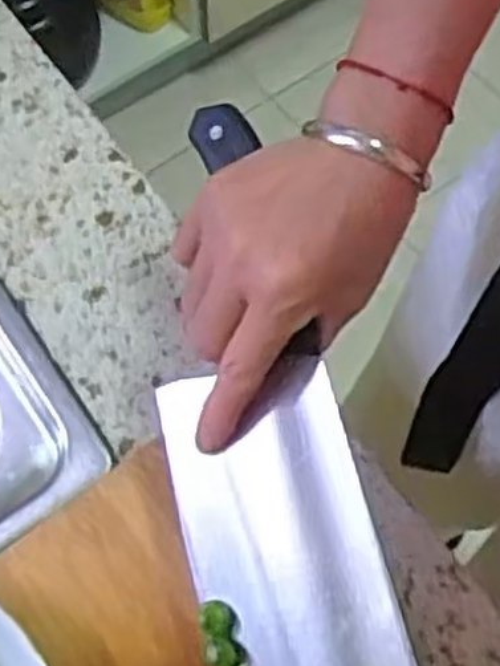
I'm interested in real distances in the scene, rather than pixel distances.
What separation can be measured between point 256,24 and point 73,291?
107.1 cm

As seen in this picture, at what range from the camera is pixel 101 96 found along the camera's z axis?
143.6cm

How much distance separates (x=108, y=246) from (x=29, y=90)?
128 mm

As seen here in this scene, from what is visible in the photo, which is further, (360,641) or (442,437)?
(442,437)

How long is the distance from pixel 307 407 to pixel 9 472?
18.7cm

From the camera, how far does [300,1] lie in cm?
153.3

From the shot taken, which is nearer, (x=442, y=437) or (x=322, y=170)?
(x=322, y=170)

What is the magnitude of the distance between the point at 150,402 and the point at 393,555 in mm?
146

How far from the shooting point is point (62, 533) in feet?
1.51

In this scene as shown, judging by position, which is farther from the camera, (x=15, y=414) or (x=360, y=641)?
(x=15, y=414)

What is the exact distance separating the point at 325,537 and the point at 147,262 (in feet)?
0.68

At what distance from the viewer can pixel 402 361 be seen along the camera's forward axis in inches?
25.00

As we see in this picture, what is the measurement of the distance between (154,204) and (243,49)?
1100 millimetres

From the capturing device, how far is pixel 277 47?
1.61 meters

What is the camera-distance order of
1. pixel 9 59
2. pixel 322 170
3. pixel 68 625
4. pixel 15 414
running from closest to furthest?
1. pixel 322 170
2. pixel 68 625
3. pixel 15 414
4. pixel 9 59

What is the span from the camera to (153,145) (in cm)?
155.8

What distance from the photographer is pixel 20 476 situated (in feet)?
1.67

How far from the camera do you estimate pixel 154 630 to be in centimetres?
44.6

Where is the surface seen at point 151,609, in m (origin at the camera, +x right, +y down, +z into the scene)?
(-0.047, 0.128, 0.449)

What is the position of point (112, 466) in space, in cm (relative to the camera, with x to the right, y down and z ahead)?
(-7.2, 6.9, 49.1)

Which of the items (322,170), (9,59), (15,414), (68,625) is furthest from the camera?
(9,59)

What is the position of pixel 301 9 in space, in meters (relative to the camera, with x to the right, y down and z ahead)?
(0.089, -0.553, 1.568)

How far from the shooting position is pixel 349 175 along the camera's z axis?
386 mm
